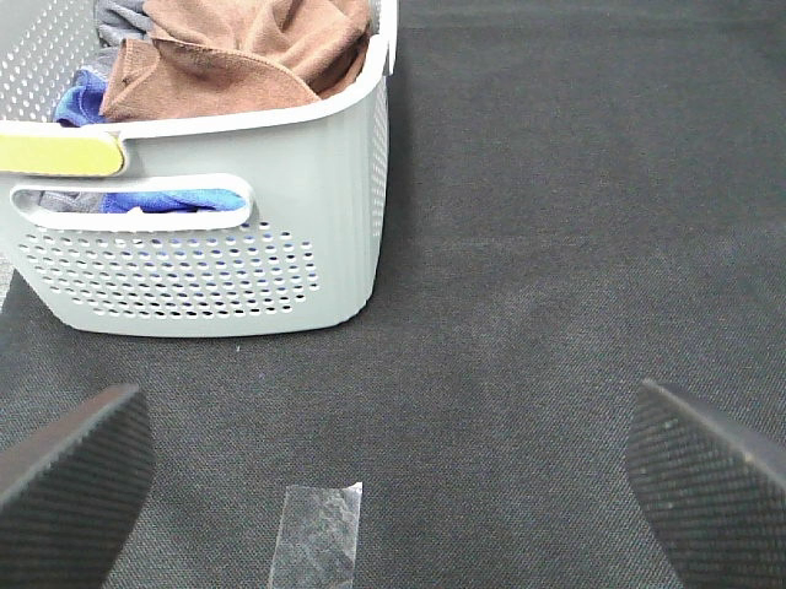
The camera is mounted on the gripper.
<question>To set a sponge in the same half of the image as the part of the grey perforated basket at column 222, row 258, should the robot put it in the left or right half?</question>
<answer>left</answer>
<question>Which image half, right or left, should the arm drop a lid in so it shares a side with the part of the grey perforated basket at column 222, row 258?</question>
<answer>left</answer>
